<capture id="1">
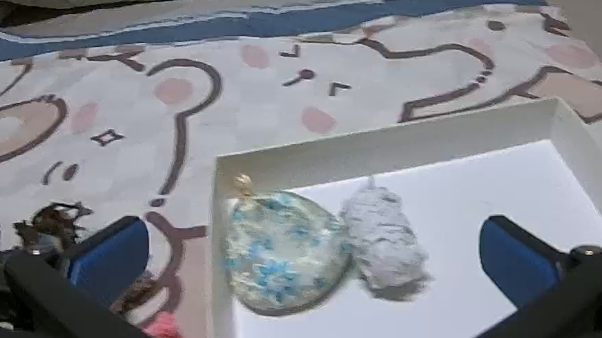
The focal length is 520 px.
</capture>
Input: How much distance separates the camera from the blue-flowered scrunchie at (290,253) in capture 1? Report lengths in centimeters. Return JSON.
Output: {"estimate_cm": 35.6}
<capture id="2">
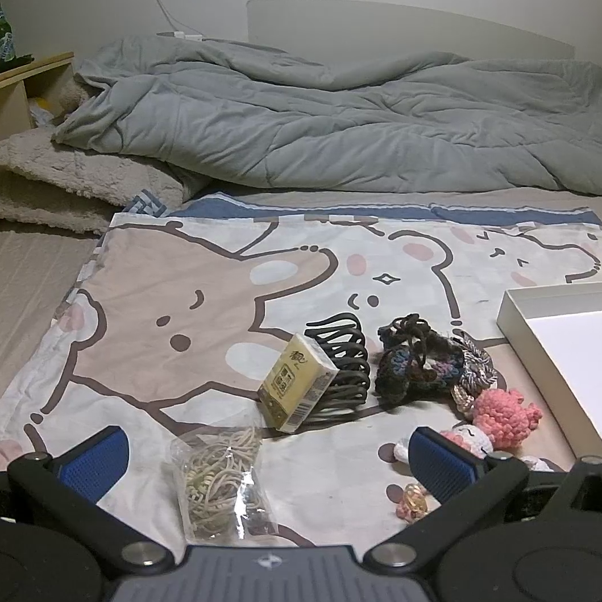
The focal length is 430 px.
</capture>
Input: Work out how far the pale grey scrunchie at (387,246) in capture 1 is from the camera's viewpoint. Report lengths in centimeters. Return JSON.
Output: {"estimate_cm": 34.0}
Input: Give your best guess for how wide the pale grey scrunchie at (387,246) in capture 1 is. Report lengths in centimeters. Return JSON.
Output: {"estimate_cm": 4.6}
